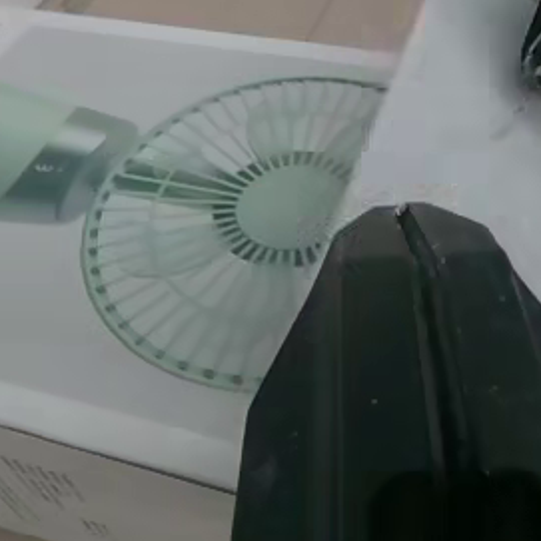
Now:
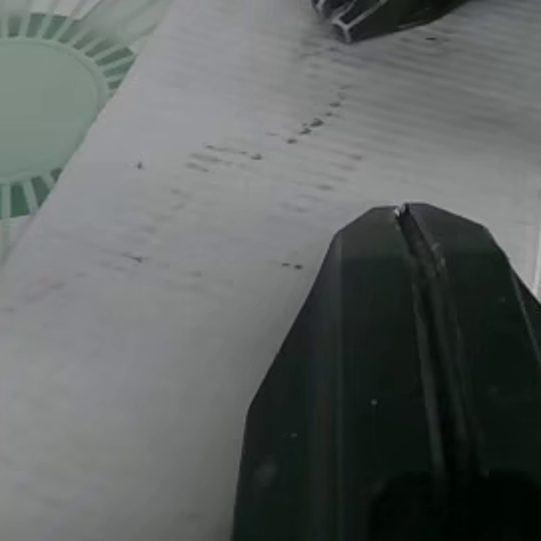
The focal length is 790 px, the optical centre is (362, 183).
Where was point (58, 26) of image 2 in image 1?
[311, 158]
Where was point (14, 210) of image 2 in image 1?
[310, 260]
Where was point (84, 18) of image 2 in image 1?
[324, 151]
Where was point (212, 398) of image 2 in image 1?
hidden
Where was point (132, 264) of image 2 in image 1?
hidden
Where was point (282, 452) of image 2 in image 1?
on the gripper
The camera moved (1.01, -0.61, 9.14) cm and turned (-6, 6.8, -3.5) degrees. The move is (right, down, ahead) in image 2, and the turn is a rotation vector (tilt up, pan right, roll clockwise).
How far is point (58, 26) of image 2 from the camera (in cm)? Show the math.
Match in image 1: (311, 158)
Lens distortion: small
Corrected for the turn = (311, 158) rotated by (6, -6.8, 3.5) degrees = (219, 67)
Parallax in x = 219 − 58 = 161 px
Pixels from centre = 219 − 362 = -143 px
Depth = (focal length × move right − pixels from centre × move ahead) ÷ parallax = (790 × 1.01 − (-143) × 9.14) ÷ 161 = (797.9 − (-1307.02)) ÷ 161 = 2104.92 ÷ 161 = 13.1 cm
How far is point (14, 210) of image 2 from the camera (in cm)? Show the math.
Match in image 1: (310, 260)
Lens distortion: small
Corrected for the turn = (310, 260) rotated by (6, -6.8, 3.5) degrees = (213, 171)
Parallax in x = 213 − 14 = 199 px
Pixels from centre = 213 − 362 = -149 px
Depth = (focal length × move right − pixels from centre × move ahead) ÷ parallax = (790 × 1.01 − (-149) × 9.14) ÷ 199 = (797.9 − (-1361.86)) ÷ 199 = 2159.76 ÷ 199 = 10.9 cm
